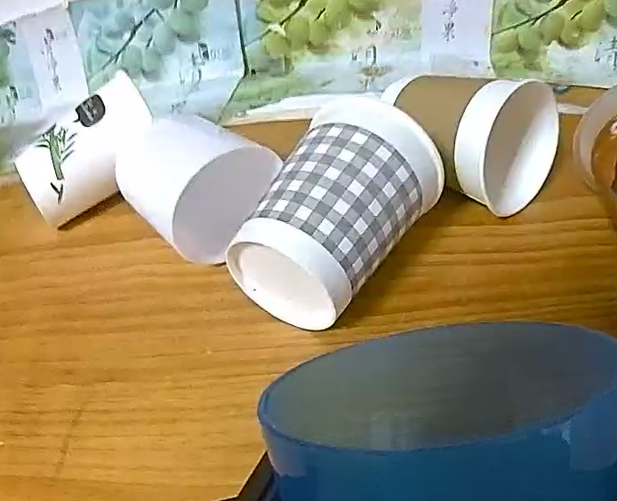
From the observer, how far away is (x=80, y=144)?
293mm

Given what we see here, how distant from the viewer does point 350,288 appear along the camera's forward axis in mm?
207

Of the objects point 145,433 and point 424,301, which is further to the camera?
point 424,301

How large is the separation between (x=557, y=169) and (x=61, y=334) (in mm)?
286

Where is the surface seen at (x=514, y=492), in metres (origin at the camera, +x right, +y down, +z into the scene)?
(0.027, 0.033, 0.066)

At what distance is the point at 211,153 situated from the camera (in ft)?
0.799

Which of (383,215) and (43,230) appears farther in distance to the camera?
(43,230)

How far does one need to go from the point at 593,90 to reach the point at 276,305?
1.040 feet

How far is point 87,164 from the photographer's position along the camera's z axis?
29.6cm

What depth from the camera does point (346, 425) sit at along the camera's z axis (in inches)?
3.17

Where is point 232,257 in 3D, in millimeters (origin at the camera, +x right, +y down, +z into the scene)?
(-31, 2, 220)

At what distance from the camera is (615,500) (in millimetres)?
76

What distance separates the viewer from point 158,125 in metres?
0.284

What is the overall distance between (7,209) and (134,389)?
8.67 inches

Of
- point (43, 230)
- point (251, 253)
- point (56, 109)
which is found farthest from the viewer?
point (56, 109)

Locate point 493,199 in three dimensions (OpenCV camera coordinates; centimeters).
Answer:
(8.9, -2.6, 25.5)

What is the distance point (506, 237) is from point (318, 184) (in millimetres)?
107

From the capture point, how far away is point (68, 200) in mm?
301

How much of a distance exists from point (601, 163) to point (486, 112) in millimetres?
59

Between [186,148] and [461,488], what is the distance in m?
0.219

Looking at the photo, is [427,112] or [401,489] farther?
[427,112]

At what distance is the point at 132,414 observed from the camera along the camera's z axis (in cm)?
21.0

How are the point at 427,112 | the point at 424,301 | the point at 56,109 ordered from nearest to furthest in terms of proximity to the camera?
the point at 424,301 < the point at 427,112 < the point at 56,109
